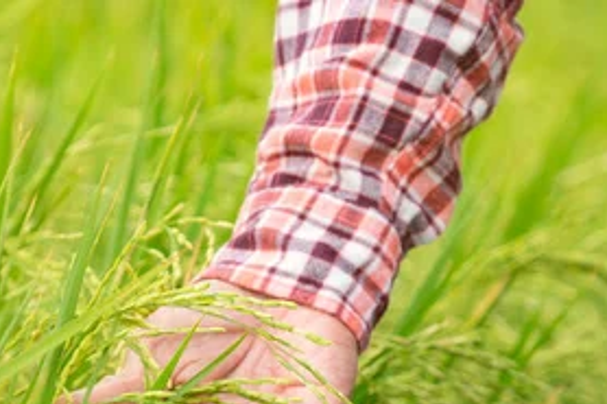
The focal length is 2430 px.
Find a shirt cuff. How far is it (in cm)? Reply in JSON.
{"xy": [313, 254], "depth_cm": 131.8}
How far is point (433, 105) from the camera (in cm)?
136.5
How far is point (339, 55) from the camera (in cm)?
136.0
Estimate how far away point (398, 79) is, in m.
1.351
